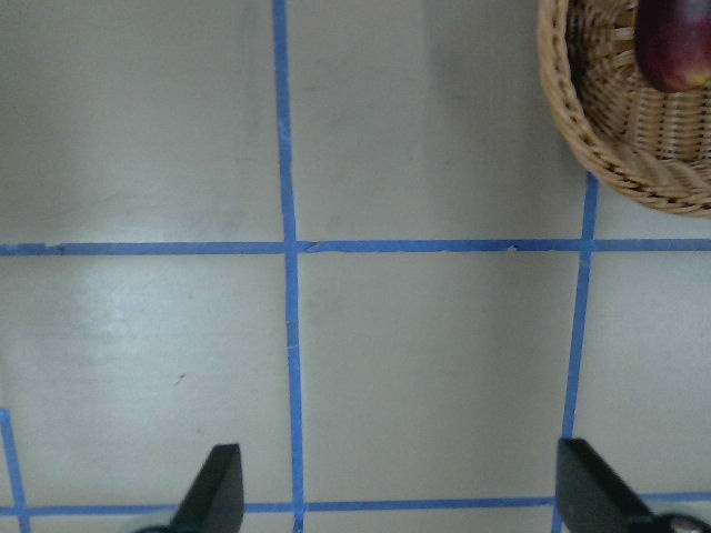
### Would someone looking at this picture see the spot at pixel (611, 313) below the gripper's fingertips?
No.

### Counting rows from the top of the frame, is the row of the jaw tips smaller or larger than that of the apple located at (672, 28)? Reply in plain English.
The row number is larger for the jaw tips.

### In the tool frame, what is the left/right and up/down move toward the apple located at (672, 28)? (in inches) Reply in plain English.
To center the apple located at (672, 28) on the tool axis, the gripper moves 7.4 inches to the right and 7.5 inches up.

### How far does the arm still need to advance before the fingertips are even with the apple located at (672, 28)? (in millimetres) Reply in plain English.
Only counting the approach direction, the apple located at (672, 28) is forward of the fingertip plane by 188 millimetres.

